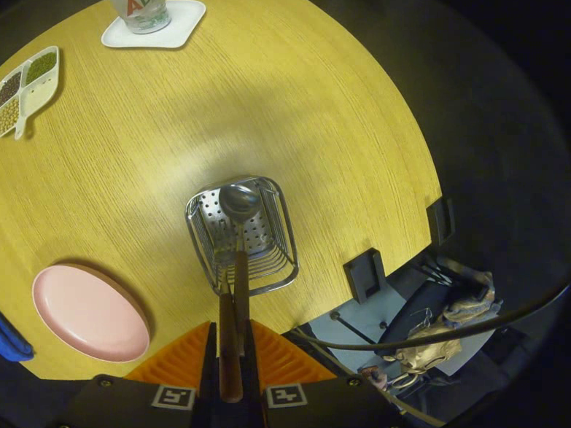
distance from camera to the pink plate at pixel <90, 312>?
A) 23.2 centimetres B) 11.4 centimetres
A)
Which is further off, the spoon at pixel <239, 204> or the spot at <186, 380>?
A) the spot at <186, 380> B) the spoon at pixel <239, 204>
B)
Which object lies further away from the lens, the desk at pixel <197, 127> or the spot at <329, 204>?
A) the desk at pixel <197, 127> B) the spot at <329, 204>
B)
how about the spot at <161, 223>, is it farther than 11 centimetres from the camera
A) Yes B) No
A)
Which of the two, the spot at <70, 269> or the spot at <174, 331>, is further from the camera?
A) the spot at <70, 269> B) the spot at <174, 331>
B)
Estimate the distance that separates the pink plate at pixel <90, 312> and the spot at <246, 107>.
A) 39.2 centimetres B) 83.4 centimetres C) 8.7 centimetres D) 18.4 centimetres
A)
Determine the distance from the spot at <174, 331> to the desk at pixel <197, 127>.
A) 31.9 centimetres B) 16.0 centimetres C) 63.8 centimetres D) 127.7 centimetres
A)
